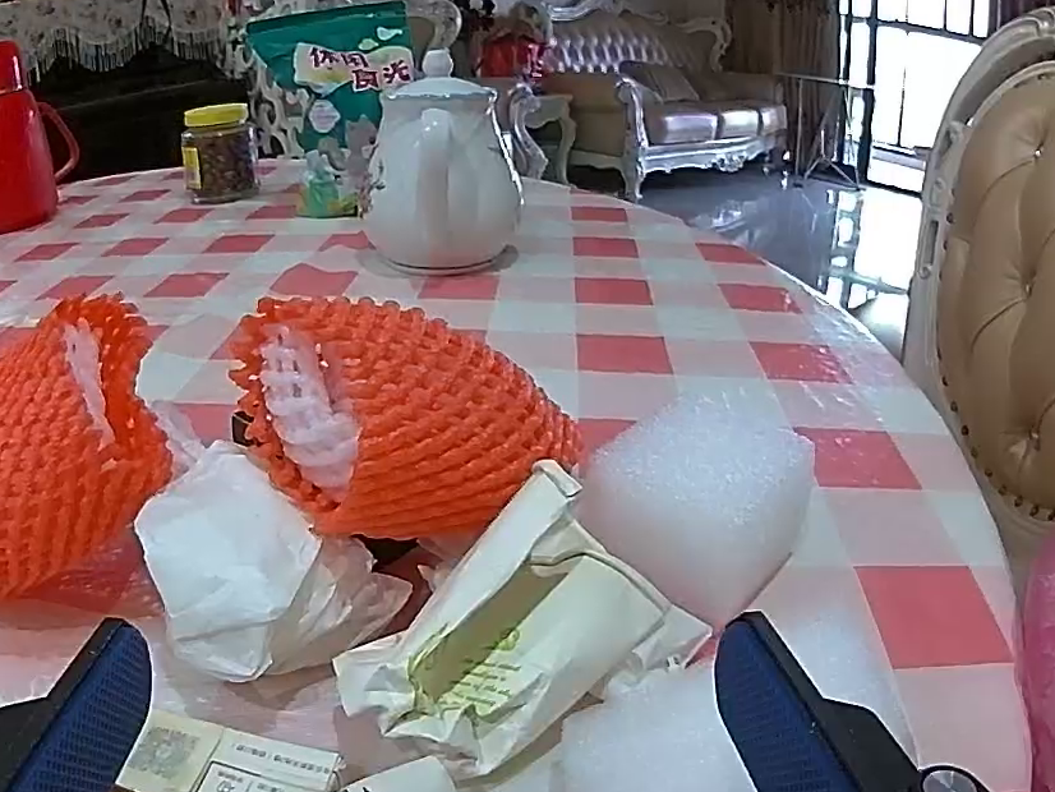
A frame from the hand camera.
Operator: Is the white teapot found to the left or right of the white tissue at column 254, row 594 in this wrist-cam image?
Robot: Right.
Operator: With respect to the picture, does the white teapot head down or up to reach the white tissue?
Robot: Down.
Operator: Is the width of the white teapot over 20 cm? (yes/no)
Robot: No.
